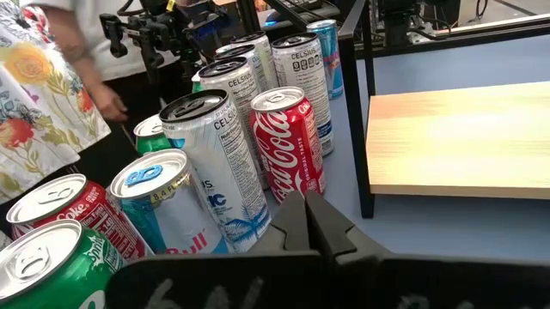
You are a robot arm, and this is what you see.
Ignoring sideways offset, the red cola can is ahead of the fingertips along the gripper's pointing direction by 6.2 in.
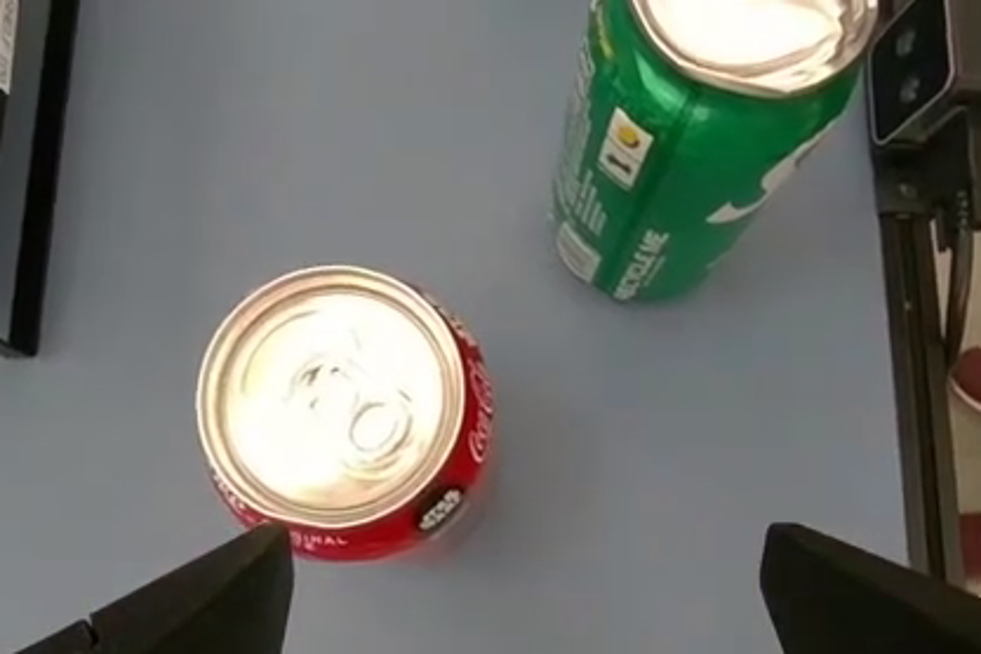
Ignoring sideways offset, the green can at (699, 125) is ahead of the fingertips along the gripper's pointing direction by 3.5 in.
